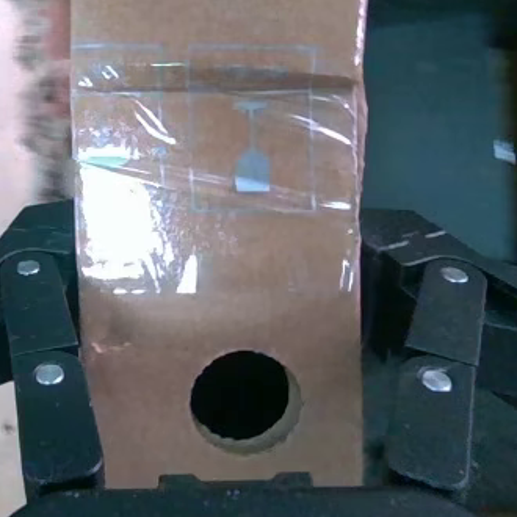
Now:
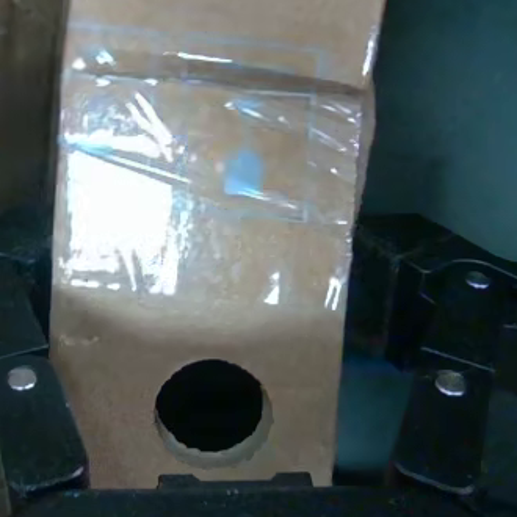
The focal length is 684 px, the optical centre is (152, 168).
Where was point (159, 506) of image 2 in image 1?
on the gripper
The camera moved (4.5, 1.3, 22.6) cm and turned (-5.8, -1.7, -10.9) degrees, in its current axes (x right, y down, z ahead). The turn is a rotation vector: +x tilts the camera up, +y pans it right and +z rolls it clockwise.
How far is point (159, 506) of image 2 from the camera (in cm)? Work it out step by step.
Match in image 1: it moves with the camera, so can't triangulate
Depth ≈ 7.1 cm
